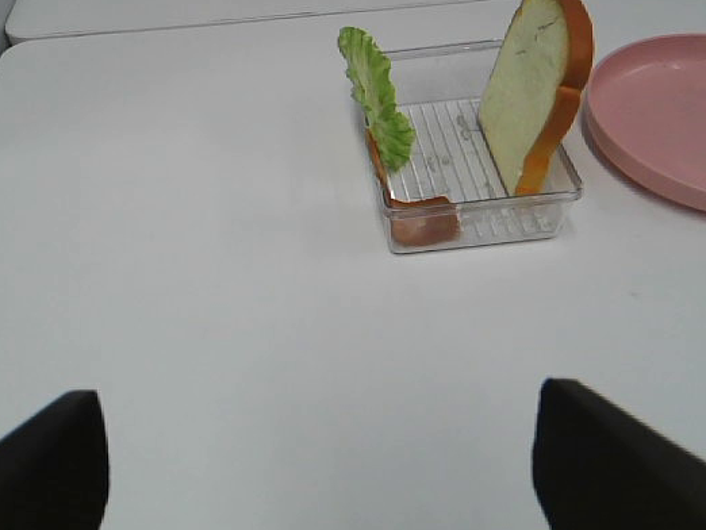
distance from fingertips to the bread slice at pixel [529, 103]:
40.4 centimeters.
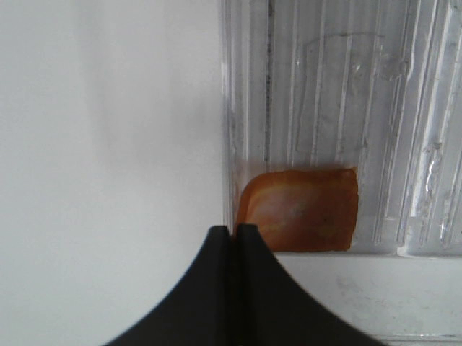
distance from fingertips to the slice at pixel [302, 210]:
5.8 centimeters.
